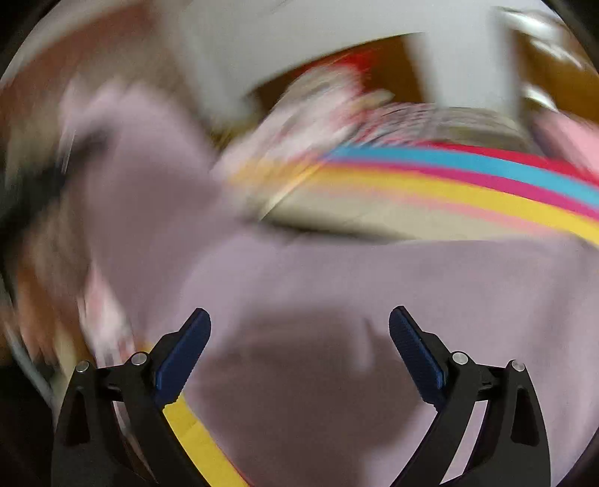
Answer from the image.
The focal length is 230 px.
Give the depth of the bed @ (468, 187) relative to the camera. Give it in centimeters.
23.4 centimeters
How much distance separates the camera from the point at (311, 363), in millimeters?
158 millimeters
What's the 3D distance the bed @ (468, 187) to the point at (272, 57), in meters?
1.782 meters
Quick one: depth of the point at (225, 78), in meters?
1.618 meters
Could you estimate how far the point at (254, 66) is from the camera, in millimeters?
1427 millimeters
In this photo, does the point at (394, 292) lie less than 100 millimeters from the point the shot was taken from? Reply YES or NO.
NO
